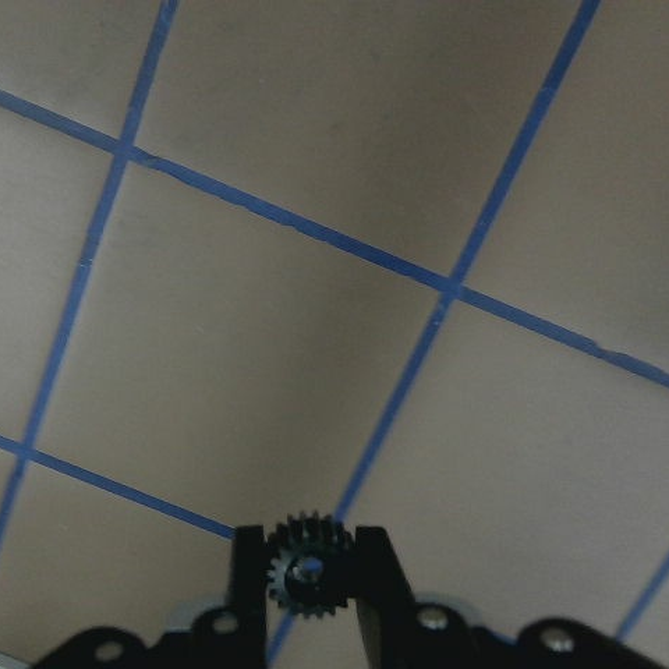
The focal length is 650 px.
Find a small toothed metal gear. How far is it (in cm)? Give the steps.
Location: (310, 547)
Edges: (307, 616), (311, 516)
Apparent size = sqrt((311 - 307)**2 + (616 - 516)**2) = 100 px
Real size ~ 2.3 cm
Depth = focal length * real size / apparent size = 650 * 2.3 / 100 = 14.9 cm
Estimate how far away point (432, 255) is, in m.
0.44
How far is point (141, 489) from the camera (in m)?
0.50
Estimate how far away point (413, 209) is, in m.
0.43
